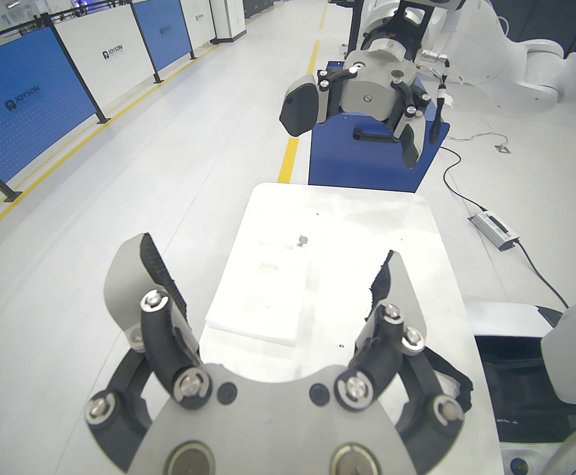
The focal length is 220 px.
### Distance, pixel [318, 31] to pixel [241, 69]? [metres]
2.94 m.

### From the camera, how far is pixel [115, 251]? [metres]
1.37 m.

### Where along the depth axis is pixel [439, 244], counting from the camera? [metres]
0.63 m.

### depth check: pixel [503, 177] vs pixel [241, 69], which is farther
Pixel [241, 69].

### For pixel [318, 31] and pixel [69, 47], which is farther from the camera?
Pixel [318, 31].

